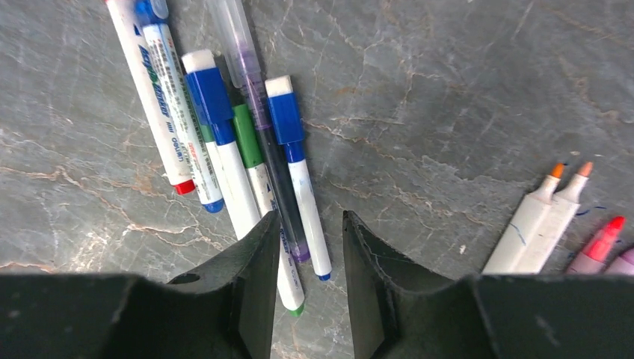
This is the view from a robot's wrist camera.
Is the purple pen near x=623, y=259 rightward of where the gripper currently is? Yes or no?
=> Yes.
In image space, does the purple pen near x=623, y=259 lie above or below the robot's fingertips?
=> Below.
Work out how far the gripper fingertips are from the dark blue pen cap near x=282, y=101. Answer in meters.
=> 0.05 meters.
